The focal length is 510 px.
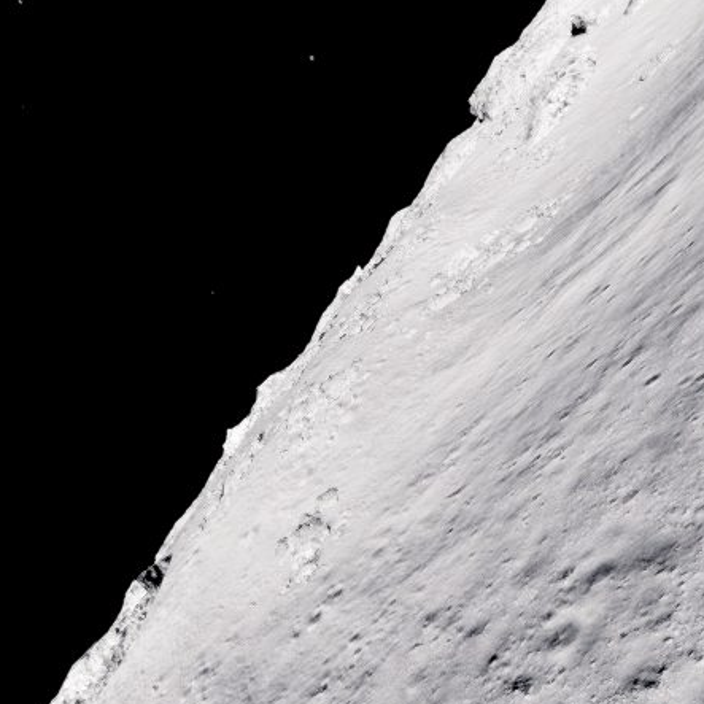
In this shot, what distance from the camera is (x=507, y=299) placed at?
86.7ft

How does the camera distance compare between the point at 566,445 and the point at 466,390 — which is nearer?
the point at 566,445

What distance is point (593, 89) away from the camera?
4527 centimetres

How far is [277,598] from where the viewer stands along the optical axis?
21.5 m

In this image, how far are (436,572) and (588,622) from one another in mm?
5790

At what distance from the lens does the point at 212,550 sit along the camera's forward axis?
107 ft

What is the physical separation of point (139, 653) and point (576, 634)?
3197cm

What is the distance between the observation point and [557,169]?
38.3 m

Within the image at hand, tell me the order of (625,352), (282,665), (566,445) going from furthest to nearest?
(282,665), (625,352), (566,445)

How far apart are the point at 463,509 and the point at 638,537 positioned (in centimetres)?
660

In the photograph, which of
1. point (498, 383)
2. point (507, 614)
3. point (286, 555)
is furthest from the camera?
point (286, 555)

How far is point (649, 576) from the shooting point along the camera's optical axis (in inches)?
314

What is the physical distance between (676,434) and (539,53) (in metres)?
64.4

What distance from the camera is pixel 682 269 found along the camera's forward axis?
14531 mm

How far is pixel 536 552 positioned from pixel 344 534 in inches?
465

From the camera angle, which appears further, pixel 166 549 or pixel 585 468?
pixel 166 549

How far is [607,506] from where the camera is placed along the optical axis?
998 centimetres

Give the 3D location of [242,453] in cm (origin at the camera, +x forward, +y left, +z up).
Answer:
(4363, 969, -896)

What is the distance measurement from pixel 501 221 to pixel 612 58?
21.4 m

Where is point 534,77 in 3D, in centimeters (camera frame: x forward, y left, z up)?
(5988, -2018, 3062)

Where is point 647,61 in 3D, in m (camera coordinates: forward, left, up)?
(41.00, -22.04, 21.78)

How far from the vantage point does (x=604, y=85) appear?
44.2 meters

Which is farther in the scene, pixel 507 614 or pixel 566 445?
pixel 566 445
